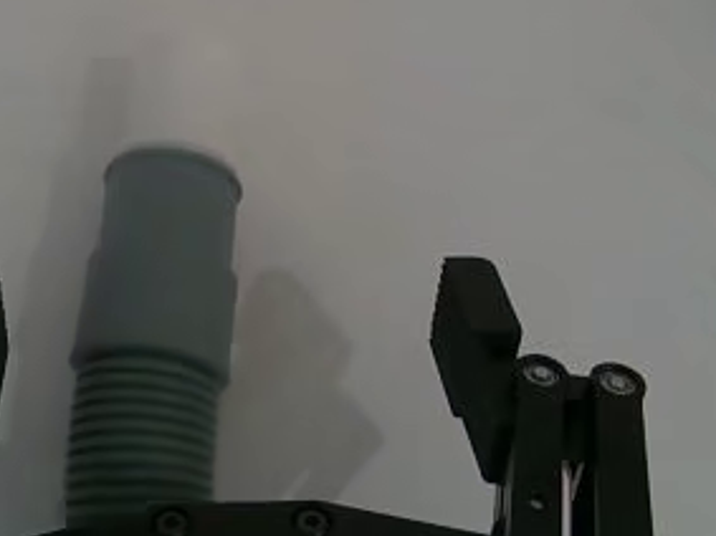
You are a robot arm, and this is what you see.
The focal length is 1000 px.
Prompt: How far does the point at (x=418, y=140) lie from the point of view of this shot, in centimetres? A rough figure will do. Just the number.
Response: 22

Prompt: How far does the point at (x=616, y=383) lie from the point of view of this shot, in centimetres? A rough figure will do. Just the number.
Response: 16

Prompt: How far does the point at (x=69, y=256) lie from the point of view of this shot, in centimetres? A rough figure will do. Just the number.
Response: 20

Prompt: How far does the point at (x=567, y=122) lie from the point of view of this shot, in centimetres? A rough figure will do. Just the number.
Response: 24

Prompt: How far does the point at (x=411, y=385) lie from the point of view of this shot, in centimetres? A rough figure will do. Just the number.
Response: 20

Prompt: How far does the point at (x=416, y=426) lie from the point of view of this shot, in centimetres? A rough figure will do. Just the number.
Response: 20

